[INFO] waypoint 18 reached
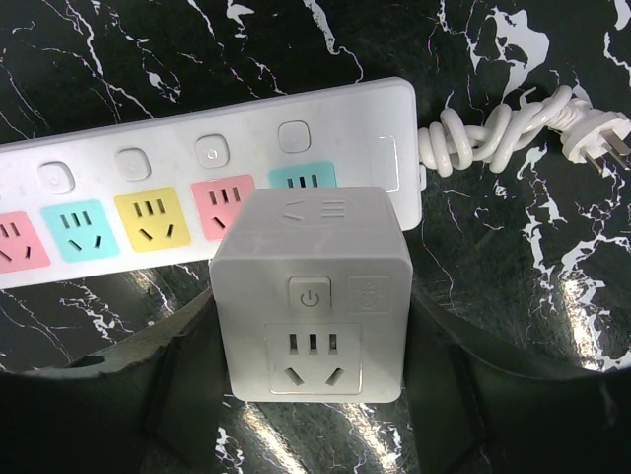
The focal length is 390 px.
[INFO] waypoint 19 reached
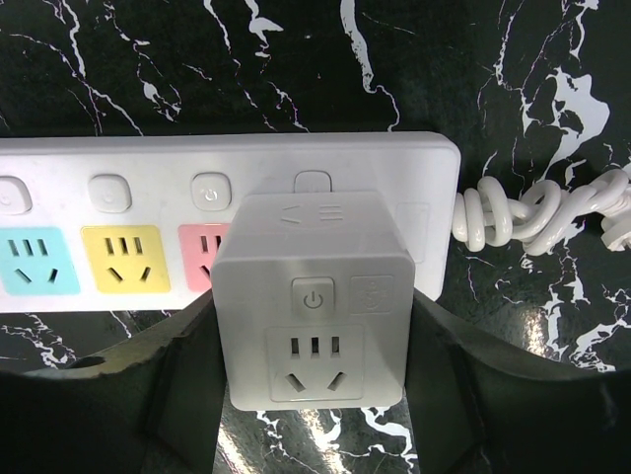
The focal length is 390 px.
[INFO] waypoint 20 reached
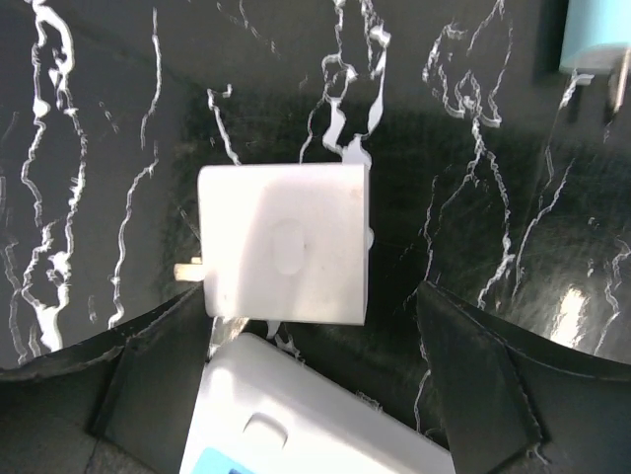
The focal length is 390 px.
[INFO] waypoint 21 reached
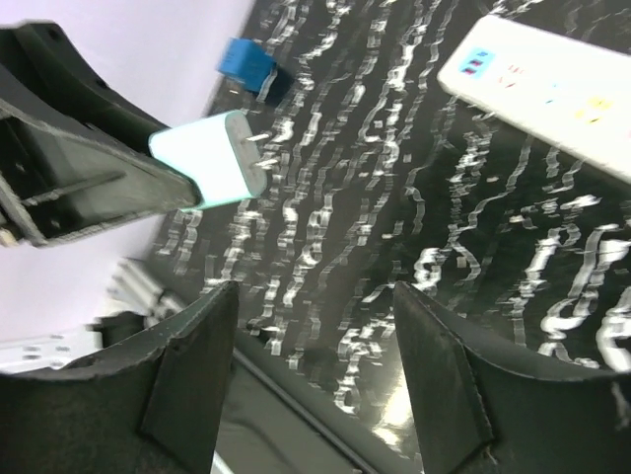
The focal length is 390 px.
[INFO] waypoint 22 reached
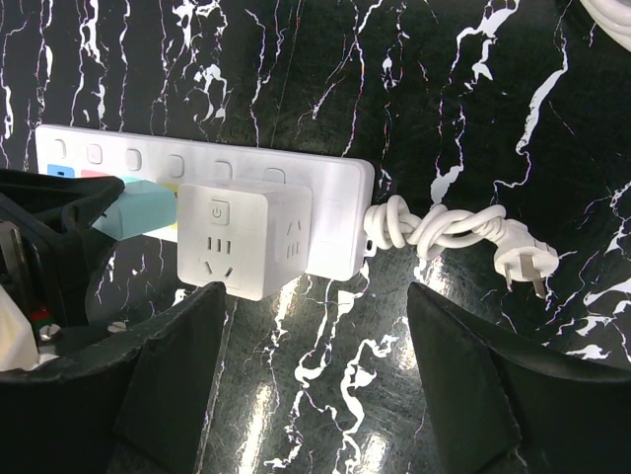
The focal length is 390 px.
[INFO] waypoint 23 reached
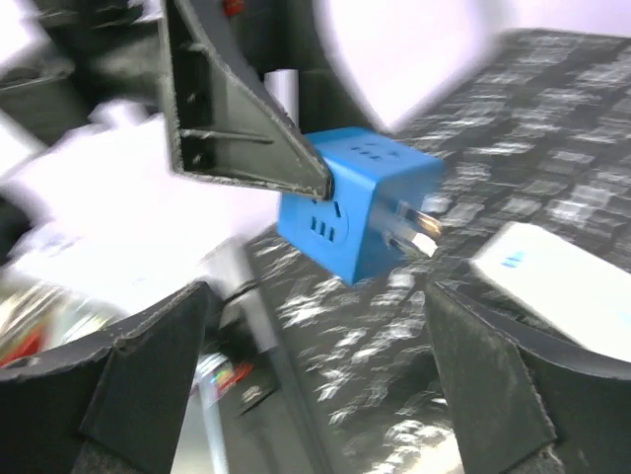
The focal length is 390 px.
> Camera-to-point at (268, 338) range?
23.9 inches.
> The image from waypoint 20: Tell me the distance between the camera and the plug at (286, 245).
4.9 inches.
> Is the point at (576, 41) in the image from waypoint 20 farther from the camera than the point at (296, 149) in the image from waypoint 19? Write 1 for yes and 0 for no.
0
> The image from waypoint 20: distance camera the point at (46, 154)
6.7 inches.
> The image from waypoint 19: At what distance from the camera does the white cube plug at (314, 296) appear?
4.4 inches.
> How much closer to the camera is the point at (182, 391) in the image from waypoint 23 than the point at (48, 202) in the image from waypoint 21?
2.7 inches.
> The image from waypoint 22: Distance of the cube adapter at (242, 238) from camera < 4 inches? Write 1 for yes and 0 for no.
0
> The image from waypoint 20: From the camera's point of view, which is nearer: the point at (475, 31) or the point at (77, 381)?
The point at (77, 381).
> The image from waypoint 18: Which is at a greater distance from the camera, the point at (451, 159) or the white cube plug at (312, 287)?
The point at (451, 159).
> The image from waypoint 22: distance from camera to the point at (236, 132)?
11.6 inches.
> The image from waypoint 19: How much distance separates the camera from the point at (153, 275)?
6.9 inches.
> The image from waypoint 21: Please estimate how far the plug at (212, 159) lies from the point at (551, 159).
12.8 inches.
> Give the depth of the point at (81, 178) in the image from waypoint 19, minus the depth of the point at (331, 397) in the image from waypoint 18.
1.0 inches.
